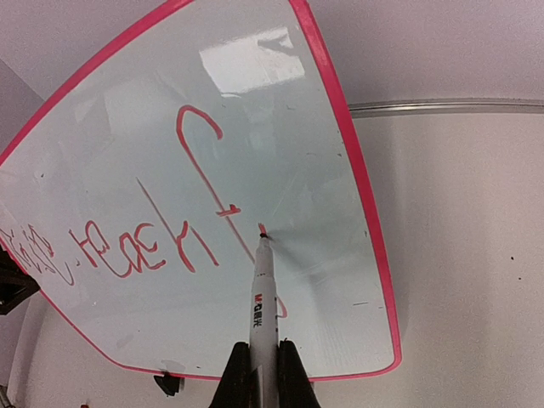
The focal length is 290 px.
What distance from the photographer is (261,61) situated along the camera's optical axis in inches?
3.88

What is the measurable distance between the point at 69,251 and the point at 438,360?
0.326m

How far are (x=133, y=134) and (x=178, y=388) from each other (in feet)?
0.964

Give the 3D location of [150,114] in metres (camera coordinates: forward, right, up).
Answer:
(0.120, -0.051, 0.040)

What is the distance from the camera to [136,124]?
12.4cm

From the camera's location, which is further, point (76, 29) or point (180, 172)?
point (76, 29)

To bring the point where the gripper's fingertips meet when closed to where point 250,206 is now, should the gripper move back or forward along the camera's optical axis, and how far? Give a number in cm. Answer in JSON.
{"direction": "forward", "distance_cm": 4.3}

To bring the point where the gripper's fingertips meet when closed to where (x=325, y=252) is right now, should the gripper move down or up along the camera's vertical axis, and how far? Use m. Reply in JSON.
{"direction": "up", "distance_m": 0.027}

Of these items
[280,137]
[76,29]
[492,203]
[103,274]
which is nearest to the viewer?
[280,137]

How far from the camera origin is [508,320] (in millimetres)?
189

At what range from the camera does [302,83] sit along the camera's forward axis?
0.330 feet

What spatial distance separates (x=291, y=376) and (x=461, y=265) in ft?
0.806

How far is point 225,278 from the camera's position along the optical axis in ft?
0.553

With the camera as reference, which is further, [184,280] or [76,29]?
[76,29]

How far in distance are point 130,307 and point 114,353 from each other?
14.5 cm

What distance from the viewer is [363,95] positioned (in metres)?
0.398

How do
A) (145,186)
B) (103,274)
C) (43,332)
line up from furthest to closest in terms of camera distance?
1. (43,332)
2. (103,274)
3. (145,186)

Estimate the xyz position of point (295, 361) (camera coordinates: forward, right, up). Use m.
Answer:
(0.078, 0.009, -0.046)

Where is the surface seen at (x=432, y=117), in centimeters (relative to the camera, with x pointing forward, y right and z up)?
(33.2, 21.8, 11.4)

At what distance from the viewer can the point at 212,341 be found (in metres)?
0.216

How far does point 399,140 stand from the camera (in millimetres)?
338

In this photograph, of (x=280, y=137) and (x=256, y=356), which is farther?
(x=280, y=137)

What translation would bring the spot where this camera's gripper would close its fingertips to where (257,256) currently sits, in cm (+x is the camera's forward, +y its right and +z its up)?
(3.9, -0.6, 2.8)

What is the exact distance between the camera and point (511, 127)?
271 millimetres

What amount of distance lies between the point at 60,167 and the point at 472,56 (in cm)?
44.2

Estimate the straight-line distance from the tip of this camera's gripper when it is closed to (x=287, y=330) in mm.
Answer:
98

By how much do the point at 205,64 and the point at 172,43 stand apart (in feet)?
0.053
